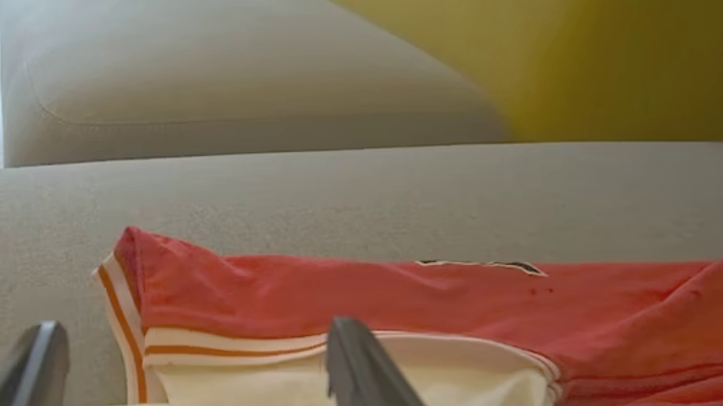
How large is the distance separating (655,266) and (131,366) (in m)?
0.279

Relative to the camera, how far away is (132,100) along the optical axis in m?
0.665

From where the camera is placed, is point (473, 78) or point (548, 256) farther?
point (473, 78)

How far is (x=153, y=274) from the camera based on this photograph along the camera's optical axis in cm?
26.8

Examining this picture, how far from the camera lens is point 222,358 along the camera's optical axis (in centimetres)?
24.3

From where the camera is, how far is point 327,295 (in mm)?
290

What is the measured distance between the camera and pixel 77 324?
0.271 meters

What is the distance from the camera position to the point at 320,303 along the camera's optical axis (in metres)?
0.285

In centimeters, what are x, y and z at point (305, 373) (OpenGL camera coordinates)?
(-2.0, -6.4, -24.5)

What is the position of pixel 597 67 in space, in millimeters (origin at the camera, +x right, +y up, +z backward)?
(249, 144, -820)

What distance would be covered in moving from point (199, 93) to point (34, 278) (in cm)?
43.3

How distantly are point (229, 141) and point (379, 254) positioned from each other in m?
0.373

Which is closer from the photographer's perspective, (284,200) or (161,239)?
(161,239)

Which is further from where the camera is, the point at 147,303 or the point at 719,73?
the point at 719,73

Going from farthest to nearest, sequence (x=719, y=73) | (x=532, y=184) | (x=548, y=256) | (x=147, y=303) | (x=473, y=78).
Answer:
(x=473, y=78)
(x=719, y=73)
(x=532, y=184)
(x=548, y=256)
(x=147, y=303)

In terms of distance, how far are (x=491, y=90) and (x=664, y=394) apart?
693mm

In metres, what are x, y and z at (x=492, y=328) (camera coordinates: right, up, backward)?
(0.055, -0.055, -0.301)

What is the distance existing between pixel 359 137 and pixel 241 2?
0.440 m

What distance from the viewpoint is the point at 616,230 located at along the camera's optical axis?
1.453 ft

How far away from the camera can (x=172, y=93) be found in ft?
2.260

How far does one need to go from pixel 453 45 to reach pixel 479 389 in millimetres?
843

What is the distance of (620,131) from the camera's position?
2.774ft

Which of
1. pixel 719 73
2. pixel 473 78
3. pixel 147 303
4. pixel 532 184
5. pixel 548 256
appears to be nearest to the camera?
pixel 147 303
